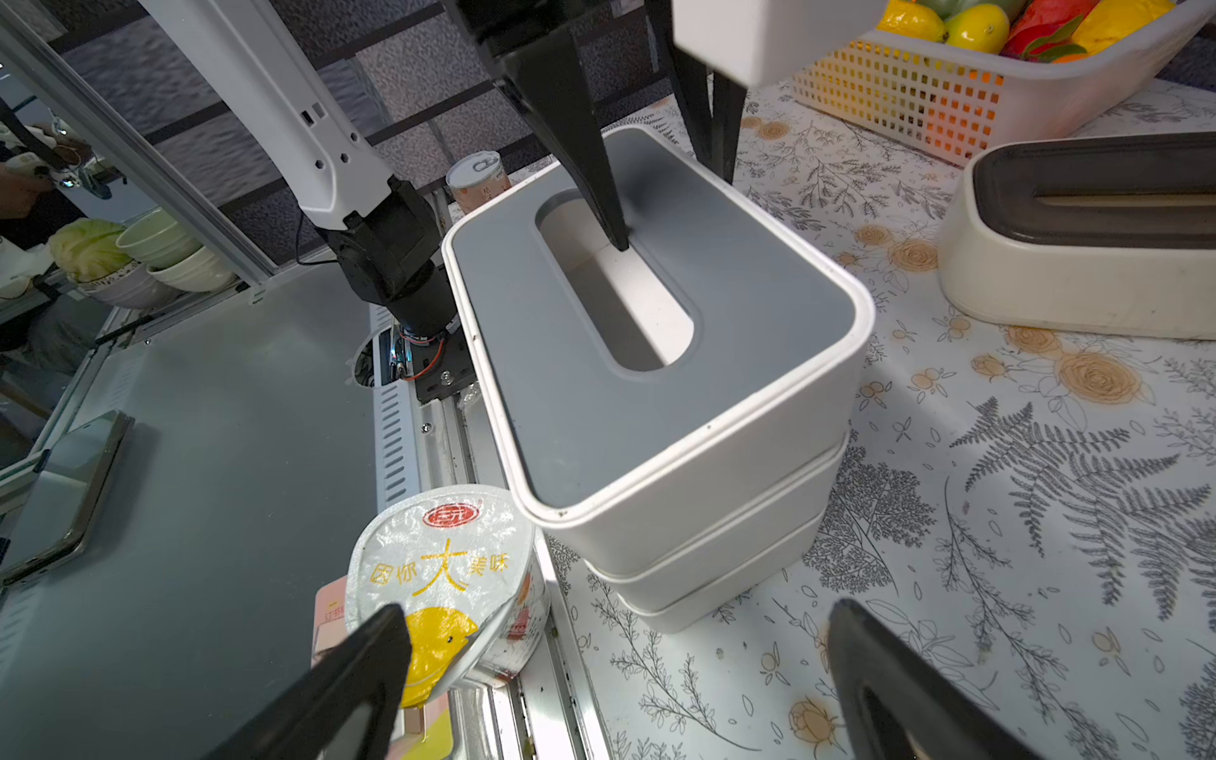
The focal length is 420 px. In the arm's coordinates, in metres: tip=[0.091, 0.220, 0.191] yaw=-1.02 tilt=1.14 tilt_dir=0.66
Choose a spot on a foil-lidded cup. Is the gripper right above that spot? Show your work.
Foil-lidded cup: pixel (441, 565)
Where the gripper would land: (693, 695)
Error right in the image ~ -0.111 m
Error up in the image ~ 0.045 m
Image right, in the arm's axes = (cos(yaw), sin(yaw)) = (cos(-1.02), sin(-1.02)) = (0.523, -0.852)
Image up, in the arm's axes = (-sin(yaw), cos(yaw)) = (0.852, 0.523)
Move = error right * image right + error up * image up = -0.111 * (0.523, -0.852) + 0.045 * (0.852, 0.523) = (-0.020, 0.118) m
New position = tip + move = (0.091, 0.220) + (-0.020, 0.118) = (0.071, 0.338) m
Length of the move = sqrt((-0.020)**2 + 0.118**2) = 0.120 m
Lined up (within 0.02 m)? 0.120 >= 0.02, so no
